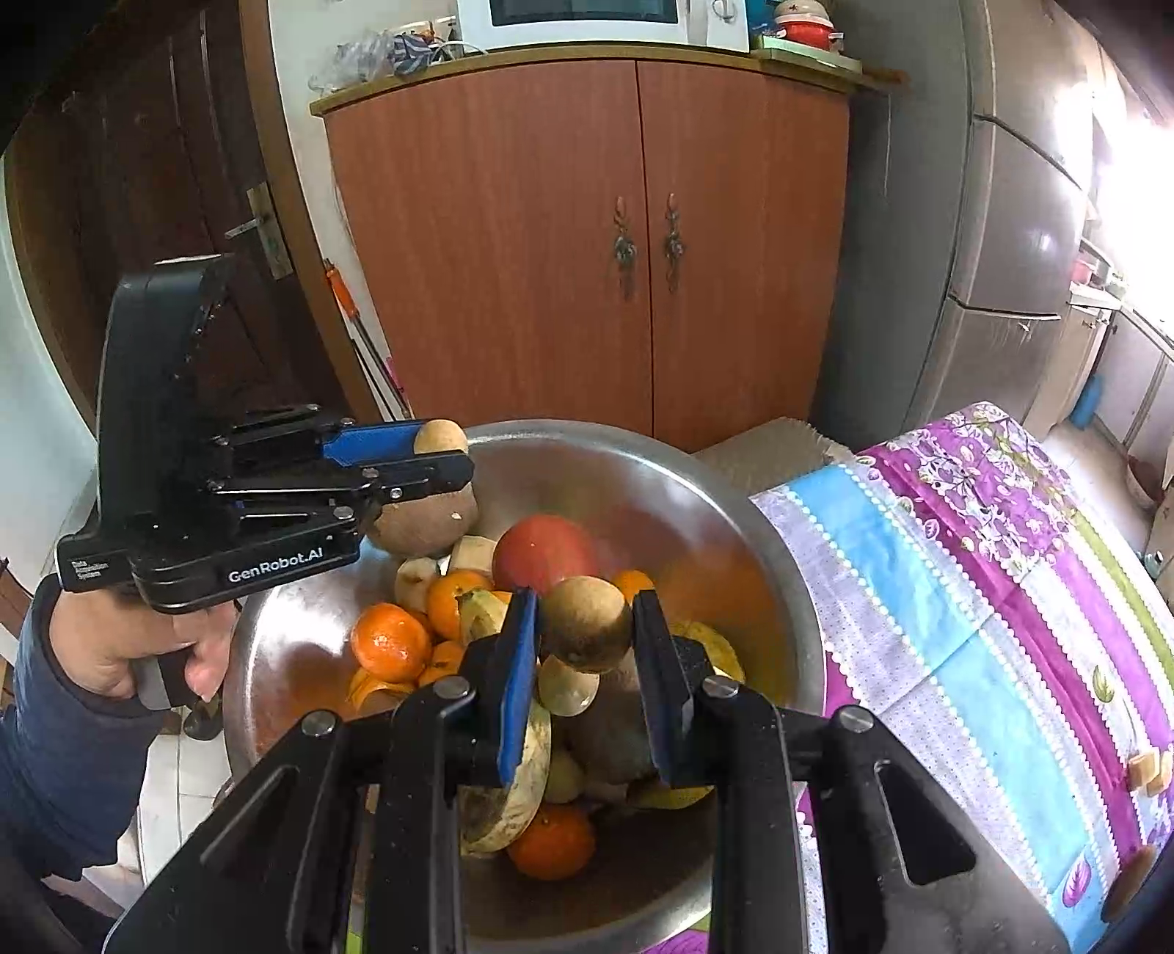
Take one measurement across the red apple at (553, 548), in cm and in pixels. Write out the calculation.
Physical size ≈ 5.9 cm
Opposite edges: (491, 569), (590, 536)
Size in the image = √((590 − 491)² + (569 − 536)²) = 104 px
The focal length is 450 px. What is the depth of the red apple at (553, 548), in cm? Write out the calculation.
Distance = focal length × physical size ÷ size in the image = 450 × 5.9 ÷ 104 = 25.5 cm
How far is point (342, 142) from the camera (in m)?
0.377
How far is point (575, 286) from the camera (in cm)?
62.2
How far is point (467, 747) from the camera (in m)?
0.070
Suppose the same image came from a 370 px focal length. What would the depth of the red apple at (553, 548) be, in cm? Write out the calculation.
Distance = focal length × physical size ÷ size in the image = 370 × 5.9 ÷ 104 = 21.0 cm
